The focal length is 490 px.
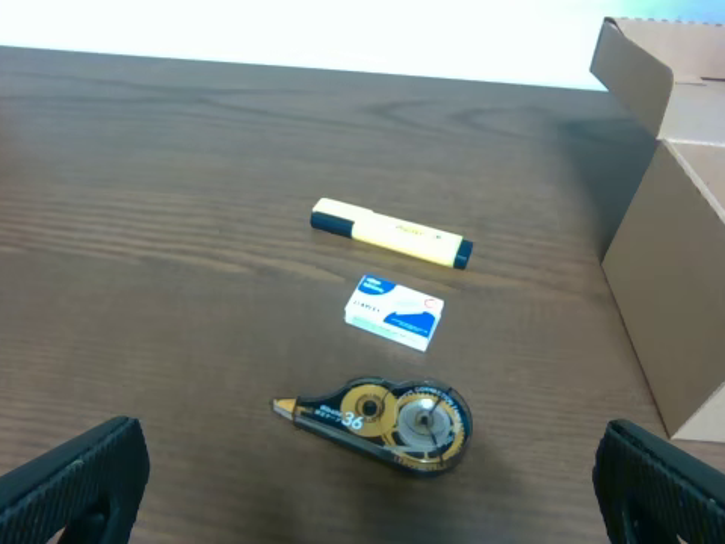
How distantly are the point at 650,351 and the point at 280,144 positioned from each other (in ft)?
1.111

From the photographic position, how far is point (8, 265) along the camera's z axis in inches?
12.79

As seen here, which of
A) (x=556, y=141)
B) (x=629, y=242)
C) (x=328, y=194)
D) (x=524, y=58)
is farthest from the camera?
(x=524, y=58)

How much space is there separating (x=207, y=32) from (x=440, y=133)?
1.015 feet

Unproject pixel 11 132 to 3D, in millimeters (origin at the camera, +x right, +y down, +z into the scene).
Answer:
(-324, -129, 452)

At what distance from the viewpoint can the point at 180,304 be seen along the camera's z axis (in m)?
0.306

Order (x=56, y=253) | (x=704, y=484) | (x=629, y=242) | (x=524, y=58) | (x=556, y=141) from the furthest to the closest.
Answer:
(x=524, y=58) → (x=556, y=141) → (x=56, y=253) → (x=629, y=242) → (x=704, y=484)

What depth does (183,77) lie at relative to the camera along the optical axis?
55.3cm

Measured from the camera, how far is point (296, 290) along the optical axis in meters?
0.317

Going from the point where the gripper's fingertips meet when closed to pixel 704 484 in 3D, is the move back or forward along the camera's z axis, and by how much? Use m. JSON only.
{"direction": "back", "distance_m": 0.028}

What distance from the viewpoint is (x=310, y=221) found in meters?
0.359

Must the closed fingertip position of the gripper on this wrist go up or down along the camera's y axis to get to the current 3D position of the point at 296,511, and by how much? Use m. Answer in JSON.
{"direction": "down", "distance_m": 0.073}

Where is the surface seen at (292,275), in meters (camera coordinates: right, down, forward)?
(-0.047, 0.003, 0.327)

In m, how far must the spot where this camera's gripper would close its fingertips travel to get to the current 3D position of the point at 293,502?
0.148

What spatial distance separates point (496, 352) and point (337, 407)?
0.334ft

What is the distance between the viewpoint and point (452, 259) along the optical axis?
332 millimetres

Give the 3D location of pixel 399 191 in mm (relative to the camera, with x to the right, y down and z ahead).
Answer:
(30, -66, 404)

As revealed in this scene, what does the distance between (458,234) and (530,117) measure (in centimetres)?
22.5

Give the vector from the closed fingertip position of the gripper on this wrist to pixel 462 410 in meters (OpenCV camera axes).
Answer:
(0.051, 0.036, 0.152)

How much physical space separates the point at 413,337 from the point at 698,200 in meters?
0.164

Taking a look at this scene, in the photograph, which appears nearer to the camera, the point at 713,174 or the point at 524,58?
the point at 713,174

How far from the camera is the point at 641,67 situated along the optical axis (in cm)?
30.3

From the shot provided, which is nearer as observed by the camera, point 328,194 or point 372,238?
point 372,238

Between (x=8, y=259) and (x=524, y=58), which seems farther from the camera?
(x=524, y=58)

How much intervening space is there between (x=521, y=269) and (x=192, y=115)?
35.2cm

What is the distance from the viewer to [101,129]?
461 mm

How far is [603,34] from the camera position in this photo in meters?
0.359
